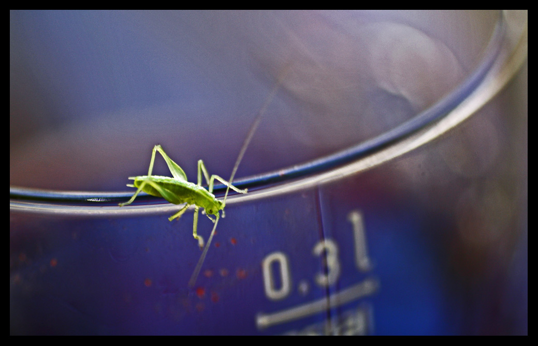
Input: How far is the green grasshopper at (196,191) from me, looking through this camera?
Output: roughly 60mm
